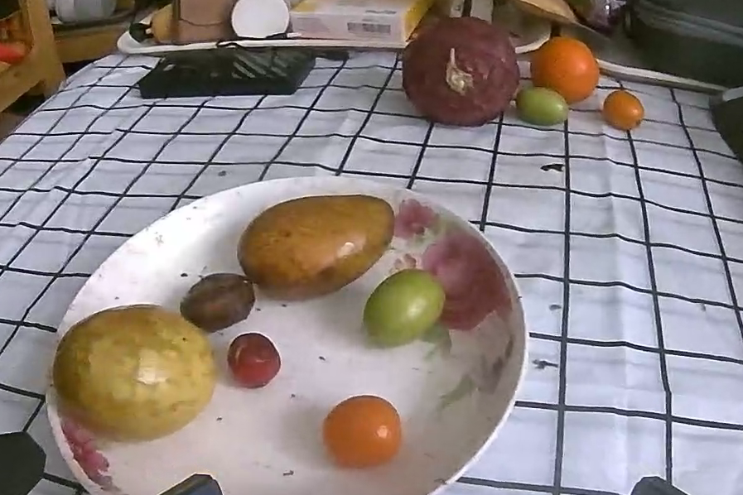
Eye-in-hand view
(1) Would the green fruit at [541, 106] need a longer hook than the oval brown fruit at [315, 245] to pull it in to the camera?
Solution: Yes.
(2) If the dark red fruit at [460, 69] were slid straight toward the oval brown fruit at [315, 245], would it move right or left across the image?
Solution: Left.
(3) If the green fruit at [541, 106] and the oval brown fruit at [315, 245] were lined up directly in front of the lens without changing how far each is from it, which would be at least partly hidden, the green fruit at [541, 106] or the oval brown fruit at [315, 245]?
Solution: The green fruit.
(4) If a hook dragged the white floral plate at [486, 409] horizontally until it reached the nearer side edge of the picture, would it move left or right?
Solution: Right.
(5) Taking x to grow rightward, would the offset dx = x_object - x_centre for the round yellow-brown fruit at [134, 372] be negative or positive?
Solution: Negative.
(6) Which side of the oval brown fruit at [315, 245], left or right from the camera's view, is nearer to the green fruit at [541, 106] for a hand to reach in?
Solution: Right.
